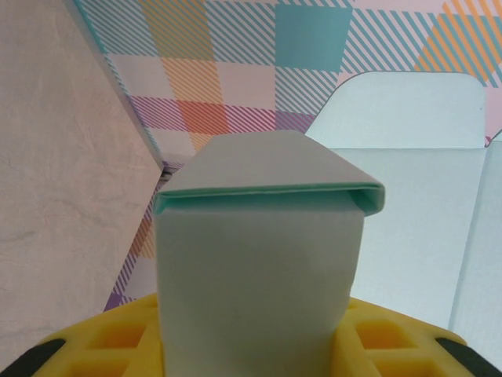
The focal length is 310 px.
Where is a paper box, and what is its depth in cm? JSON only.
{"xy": [259, 220], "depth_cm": 5.7}
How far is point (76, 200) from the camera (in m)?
0.45
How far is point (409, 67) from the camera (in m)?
0.39
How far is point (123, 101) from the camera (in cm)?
54.0
